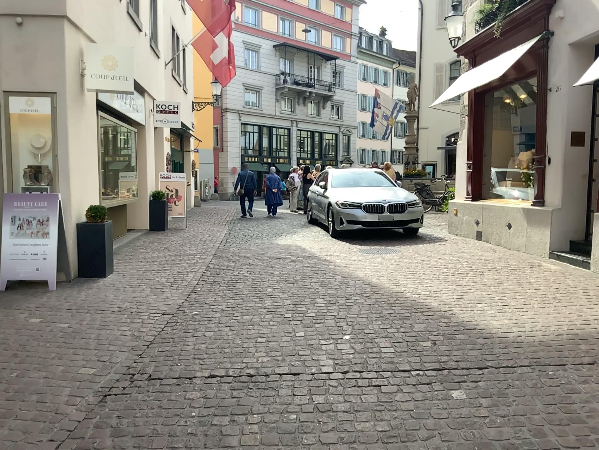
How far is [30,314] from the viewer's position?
475 centimetres

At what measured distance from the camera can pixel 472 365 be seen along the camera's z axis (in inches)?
130

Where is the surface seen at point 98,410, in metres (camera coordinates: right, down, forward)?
(-1.15, 1.08, 2.93)

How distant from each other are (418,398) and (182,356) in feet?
5.85

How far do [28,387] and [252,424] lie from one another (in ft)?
5.18

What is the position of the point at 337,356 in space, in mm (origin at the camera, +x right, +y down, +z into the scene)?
(305, 941, 3596)

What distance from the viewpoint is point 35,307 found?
16.4 ft

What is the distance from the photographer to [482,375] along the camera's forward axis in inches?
124

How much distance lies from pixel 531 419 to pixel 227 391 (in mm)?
1731

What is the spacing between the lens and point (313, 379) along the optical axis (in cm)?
323

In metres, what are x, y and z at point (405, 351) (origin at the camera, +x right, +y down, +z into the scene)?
(0.80, 0.91, 3.62)

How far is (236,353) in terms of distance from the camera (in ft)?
12.3

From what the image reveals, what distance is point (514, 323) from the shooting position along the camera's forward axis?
161 inches

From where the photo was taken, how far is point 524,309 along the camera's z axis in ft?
14.6

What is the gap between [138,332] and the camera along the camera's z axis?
432 centimetres
